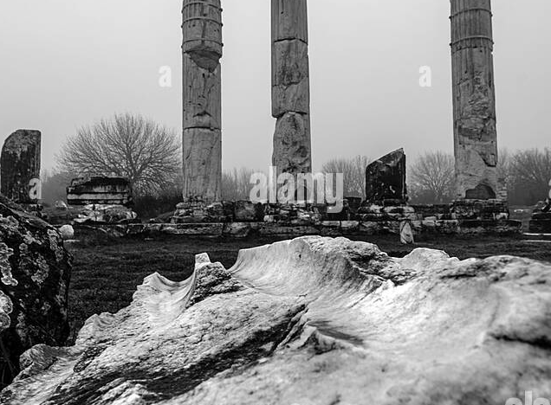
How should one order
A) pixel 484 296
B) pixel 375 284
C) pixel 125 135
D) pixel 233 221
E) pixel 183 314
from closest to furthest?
pixel 484 296, pixel 375 284, pixel 183 314, pixel 233 221, pixel 125 135

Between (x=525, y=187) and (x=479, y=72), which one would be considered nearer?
(x=479, y=72)

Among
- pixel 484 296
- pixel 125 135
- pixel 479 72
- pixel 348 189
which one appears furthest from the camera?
pixel 348 189

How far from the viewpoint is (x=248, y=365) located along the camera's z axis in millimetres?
926

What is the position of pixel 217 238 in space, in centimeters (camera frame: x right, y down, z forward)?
(-123, 80, 1147)

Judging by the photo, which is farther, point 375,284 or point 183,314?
point 183,314

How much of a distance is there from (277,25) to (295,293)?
13922 mm

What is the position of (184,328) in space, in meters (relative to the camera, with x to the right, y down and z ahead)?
(-0.22, 0.31, 1.30)

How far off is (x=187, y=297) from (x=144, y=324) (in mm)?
167

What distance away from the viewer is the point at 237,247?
9.99m

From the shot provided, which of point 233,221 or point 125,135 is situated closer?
point 233,221

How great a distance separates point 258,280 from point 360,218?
1058 centimetres

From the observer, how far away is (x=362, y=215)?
1215 cm

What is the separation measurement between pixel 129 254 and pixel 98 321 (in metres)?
5.92

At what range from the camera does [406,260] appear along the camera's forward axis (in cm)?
133

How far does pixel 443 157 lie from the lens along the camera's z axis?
40.6 metres

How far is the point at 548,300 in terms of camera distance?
2.21ft

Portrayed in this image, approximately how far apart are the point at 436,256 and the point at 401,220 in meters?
11.0

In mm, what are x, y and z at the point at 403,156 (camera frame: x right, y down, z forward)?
(3139, -1111, 12875)

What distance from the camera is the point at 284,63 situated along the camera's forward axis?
1410 centimetres

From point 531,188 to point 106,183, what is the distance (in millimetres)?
28934

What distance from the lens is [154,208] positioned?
71.1ft

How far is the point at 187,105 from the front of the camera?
45.8 feet
